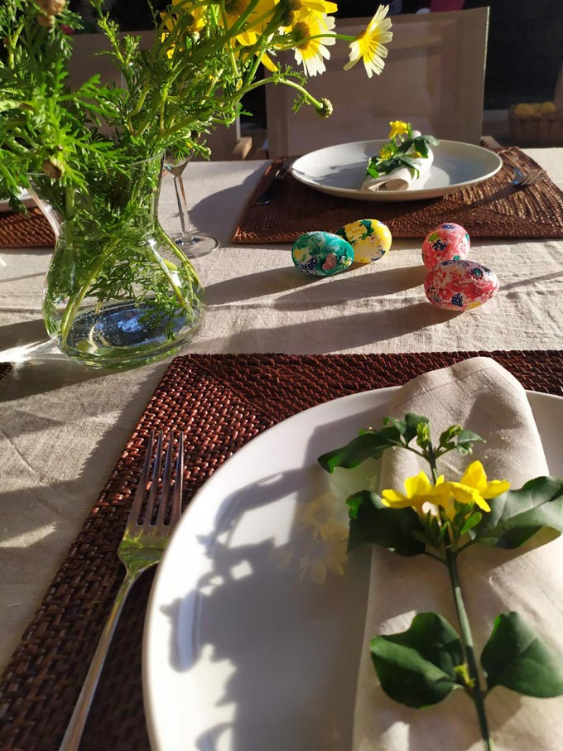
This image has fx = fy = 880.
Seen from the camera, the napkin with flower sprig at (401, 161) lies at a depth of 102 cm.
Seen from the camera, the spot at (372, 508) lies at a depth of 55 cm.
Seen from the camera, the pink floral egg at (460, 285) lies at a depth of 80 cm.
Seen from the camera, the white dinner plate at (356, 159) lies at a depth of 115 cm.
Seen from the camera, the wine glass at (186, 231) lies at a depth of 98 cm.
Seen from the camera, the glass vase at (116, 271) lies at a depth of 73 cm.
